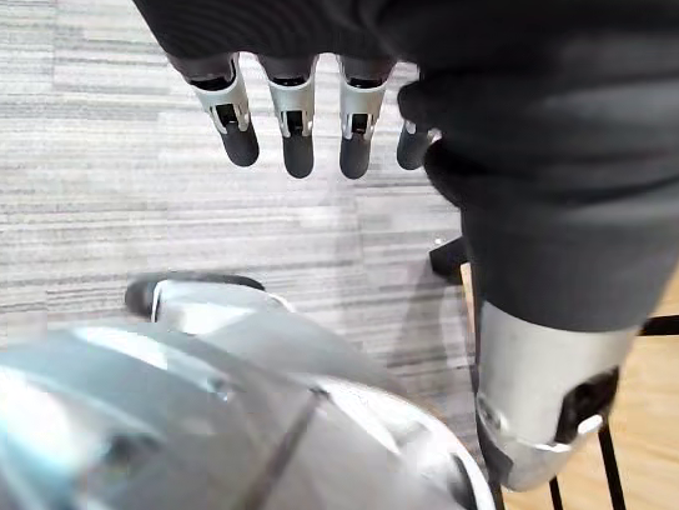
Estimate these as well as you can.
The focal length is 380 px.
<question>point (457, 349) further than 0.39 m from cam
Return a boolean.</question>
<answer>true</answer>
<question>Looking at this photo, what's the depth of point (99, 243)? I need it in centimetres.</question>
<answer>approx. 58.2 cm</answer>
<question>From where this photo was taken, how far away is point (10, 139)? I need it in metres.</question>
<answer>approx. 0.592 m</answer>
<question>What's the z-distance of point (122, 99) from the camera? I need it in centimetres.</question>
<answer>approx. 64.3 cm</answer>
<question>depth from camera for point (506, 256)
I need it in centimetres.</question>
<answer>approx. 6.1 cm</answer>
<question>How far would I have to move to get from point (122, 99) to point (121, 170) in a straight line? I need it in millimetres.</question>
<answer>approx. 129 mm</answer>
